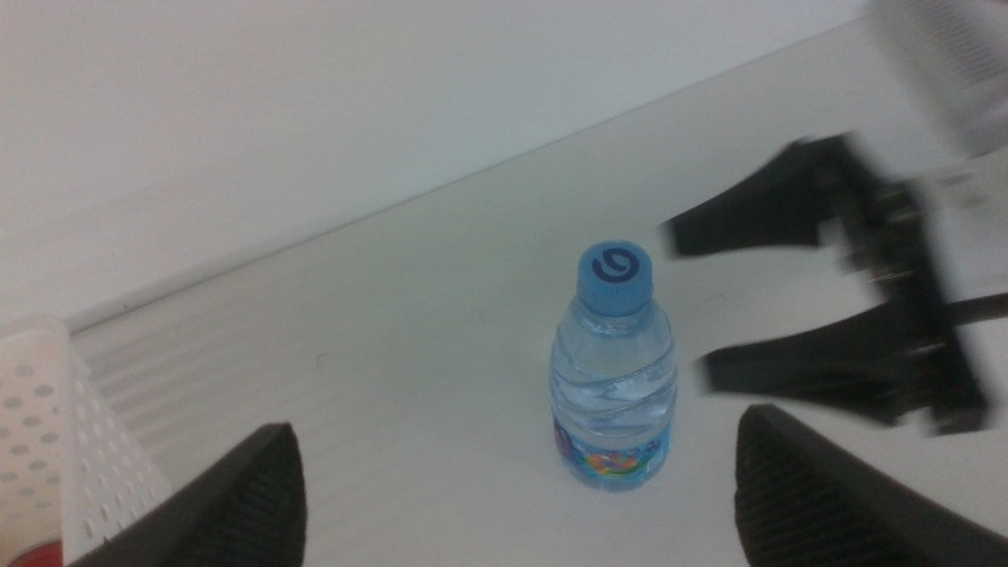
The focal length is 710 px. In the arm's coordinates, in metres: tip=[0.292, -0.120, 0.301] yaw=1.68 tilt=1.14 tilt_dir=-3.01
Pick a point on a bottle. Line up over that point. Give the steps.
Bottle: pixel (613, 370)
Where the gripper would land: below the image
Gap right in the image ≈ 0.034 m
Gap up in the image ≈ 0.140 m
Image right, in the arm's axes = (cos(yaw), sin(yaw)) = (cos(1.68), sin(1.68)) = (-0.109, 0.994)
Image up, in the arm's axes = (-sin(yaw), cos(yaw)) = (-0.994, -0.109)
Move = gap right × image right + gap up × image up = 0.034 × (-0.109, 0.994) + 0.140 × (-0.994, -0.109) = (-0.143, 0.019) m
Goal = tip + move = (0.292, -0.120) + (-0.143, 0.019) = (0.149, -0.101) m
Distance to move = √((-0.143)² + 0.019²) = 0.144 m
Lined up already (within 0.02 m)? 0.144 ≥ 0.02, so no
